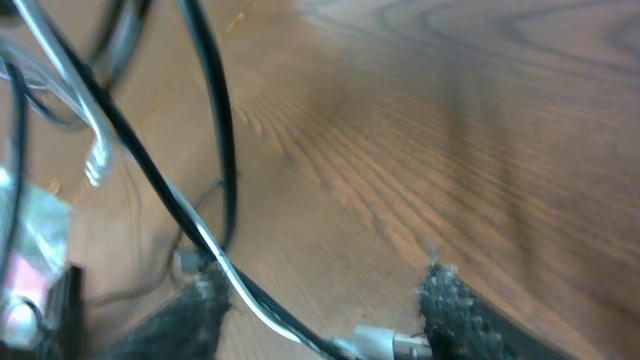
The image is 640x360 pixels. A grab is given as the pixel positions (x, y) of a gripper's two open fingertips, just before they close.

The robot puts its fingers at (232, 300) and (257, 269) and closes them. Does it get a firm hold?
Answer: Yes

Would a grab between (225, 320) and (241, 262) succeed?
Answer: No

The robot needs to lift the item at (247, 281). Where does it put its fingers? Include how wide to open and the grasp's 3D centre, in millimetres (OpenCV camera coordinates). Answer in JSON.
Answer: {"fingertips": [[236, 305], [257, 270]], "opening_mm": 38, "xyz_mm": [-68, 108, 317]}

